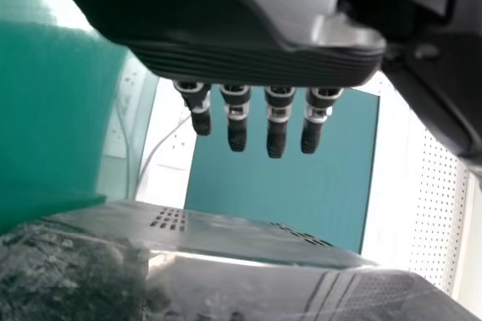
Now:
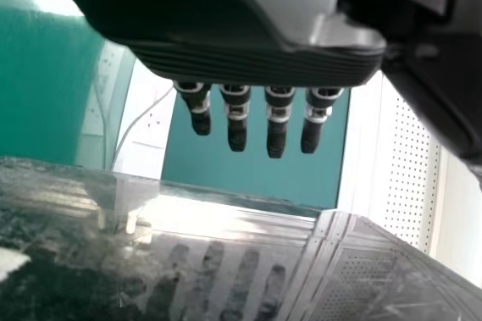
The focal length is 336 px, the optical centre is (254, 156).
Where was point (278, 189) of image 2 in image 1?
[305, 212]
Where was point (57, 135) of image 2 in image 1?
[77, 171]
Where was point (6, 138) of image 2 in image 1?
[19, 187]
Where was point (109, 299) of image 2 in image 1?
on the gripper
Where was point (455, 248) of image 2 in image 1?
[481, 275]
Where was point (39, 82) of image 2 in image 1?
[56, 117]
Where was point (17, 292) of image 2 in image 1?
on the gripper
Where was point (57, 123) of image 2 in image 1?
[77, 158]
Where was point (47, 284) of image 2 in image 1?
on the gripper
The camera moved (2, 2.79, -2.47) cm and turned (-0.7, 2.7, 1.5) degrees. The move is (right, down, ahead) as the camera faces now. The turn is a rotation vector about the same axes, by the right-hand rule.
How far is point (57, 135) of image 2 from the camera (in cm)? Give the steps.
In image 1: (77, 171)
Lens distortion: too large to triangulate
Depth ≈ 23.9 cm
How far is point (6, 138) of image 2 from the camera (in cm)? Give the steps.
In image 1: (19, 187)
Lens distortion: too large to triangulate
Depth ≈ 16.4 cm
